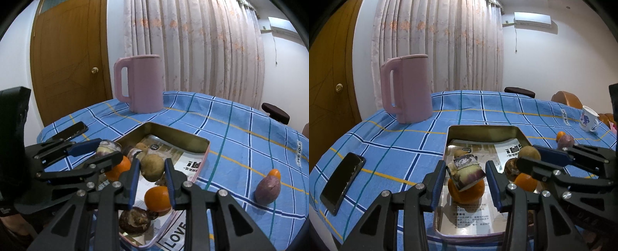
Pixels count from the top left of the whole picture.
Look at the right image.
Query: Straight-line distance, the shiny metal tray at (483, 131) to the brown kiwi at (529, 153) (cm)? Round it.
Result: Somewhere around 14 cm.
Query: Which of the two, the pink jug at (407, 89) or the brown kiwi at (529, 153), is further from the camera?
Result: The pink jug lies farther out.
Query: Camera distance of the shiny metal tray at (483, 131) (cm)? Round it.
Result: The depth is 25 cm.
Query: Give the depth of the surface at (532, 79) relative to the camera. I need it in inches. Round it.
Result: I'd say 82 in.
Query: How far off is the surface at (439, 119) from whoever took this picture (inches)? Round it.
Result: I'd say 14 in.
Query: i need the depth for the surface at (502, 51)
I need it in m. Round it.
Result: Estimated at 2.03 m.
